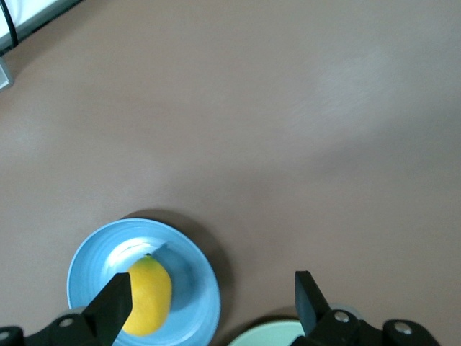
[INFO] the mint-green plate at [277, 335] left/right of gripper: Right.
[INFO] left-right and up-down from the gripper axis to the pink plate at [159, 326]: No pink plate in this image.
[INFO] gripper aim correction toward the lemon at [148, 295]: Left: 78 millimetres, down: 84 millimetres.
